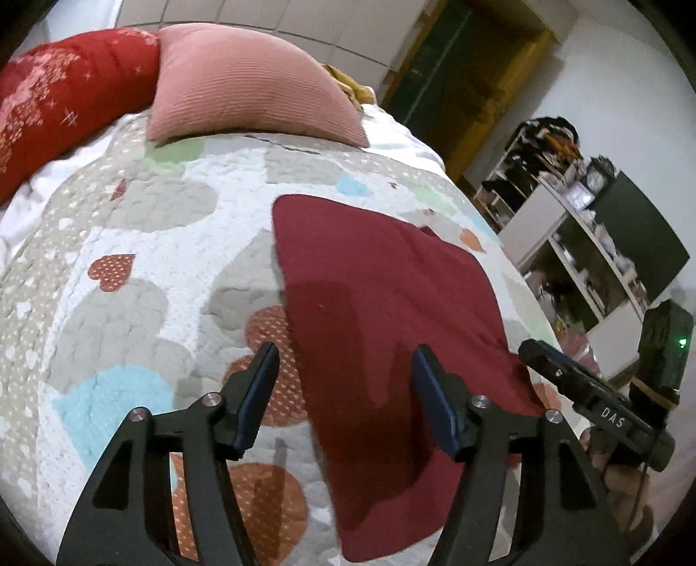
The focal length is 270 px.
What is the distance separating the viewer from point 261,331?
0.590 ft

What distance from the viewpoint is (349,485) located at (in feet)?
0.384

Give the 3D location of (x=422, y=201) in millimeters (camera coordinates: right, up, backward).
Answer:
(132, 140, -426)

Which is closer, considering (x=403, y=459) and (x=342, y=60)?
(x=403, y=459)

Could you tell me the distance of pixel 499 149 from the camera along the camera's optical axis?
1.895 m

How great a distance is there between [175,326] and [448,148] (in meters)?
2.877

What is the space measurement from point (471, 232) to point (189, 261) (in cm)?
42.0

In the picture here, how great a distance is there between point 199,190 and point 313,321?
0.668 feet

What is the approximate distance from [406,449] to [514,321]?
28.0 cm

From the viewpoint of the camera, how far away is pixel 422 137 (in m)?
2.715

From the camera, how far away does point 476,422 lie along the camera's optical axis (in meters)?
0.067

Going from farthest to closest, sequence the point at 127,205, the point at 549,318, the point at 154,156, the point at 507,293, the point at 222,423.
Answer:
the point at 549,318, the point at 507,293, the point at 154,156, the point at 127,205, the point at 222,423

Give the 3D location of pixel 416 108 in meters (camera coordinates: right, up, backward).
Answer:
(0.830, 2.029, -2.523)

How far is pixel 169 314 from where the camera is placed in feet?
0.521

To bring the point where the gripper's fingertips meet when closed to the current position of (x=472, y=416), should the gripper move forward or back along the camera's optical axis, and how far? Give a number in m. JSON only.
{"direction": "back", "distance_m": 0.061}

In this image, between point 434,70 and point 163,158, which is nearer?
point 163,158

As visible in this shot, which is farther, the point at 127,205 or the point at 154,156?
the point at 154,156

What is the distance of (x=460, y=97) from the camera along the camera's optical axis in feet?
6.945

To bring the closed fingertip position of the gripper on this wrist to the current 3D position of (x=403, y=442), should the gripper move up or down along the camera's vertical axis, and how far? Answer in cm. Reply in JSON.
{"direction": "down", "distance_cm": 5.0}

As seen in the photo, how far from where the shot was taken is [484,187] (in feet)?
6.499

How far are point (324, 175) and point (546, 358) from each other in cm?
33.7

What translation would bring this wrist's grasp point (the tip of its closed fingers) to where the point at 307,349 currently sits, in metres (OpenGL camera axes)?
(-0.022, -0.006, -0.031)

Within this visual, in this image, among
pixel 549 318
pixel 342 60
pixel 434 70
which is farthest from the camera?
pixel 434 70

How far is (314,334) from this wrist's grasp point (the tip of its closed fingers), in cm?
3.9

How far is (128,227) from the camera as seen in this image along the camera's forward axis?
18.3 centimetres

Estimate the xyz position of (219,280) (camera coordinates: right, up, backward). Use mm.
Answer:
(-97, 3, -194)

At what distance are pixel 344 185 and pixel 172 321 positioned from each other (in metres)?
0.284
